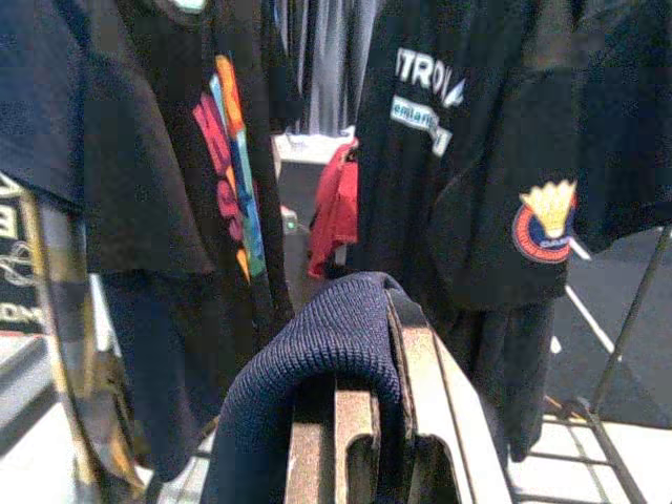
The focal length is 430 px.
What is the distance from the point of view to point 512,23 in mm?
382

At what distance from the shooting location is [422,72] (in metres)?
0.496

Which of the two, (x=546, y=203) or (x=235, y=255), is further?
(x=235, y=255)

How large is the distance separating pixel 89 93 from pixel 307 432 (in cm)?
43.3

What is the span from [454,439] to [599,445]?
1226 millimetres

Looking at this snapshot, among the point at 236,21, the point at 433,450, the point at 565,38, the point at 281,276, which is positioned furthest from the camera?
the point at 281,276

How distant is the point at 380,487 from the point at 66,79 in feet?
1.458

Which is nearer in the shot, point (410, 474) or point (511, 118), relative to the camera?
point (410, 474)

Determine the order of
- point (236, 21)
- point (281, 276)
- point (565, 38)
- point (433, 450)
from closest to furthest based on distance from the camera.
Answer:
point (433, 450) < point (565, 38) < point (236, 21) < point (281, 276)

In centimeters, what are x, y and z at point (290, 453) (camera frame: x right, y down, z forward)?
(-0.6, 3.2, 6.3)

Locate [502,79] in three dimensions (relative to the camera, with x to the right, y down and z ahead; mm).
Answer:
(160, -153, 402)

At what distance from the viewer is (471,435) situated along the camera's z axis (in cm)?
6.4

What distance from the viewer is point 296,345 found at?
2.88 inches

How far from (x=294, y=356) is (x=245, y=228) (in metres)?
0.640

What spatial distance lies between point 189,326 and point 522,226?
447 mm

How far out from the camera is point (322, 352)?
0.071 meters

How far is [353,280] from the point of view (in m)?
0.099

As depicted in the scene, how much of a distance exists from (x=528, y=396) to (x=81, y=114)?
627 millimetres

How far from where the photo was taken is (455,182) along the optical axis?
0.452 metres

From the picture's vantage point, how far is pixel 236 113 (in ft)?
2.057

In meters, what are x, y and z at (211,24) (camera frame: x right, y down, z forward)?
(-0.160, -0.285, 0.561)

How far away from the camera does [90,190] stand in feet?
1.366

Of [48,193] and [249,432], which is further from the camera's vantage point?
[48,193]
